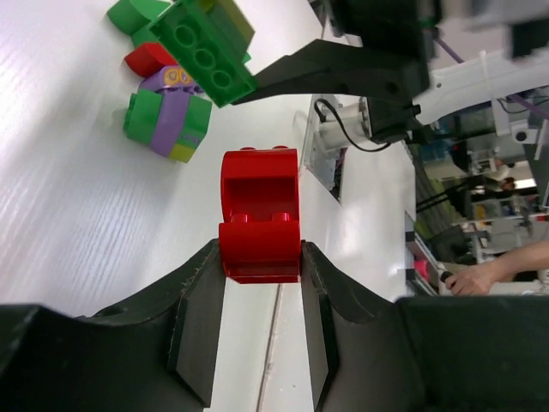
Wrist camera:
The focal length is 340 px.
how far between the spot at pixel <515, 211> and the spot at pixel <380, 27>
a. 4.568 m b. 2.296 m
a.
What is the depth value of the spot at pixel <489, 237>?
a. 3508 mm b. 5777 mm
a.
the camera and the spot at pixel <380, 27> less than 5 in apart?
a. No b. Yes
a.
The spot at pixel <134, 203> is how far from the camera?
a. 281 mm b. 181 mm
a.
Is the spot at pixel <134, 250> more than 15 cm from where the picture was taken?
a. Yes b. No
a.
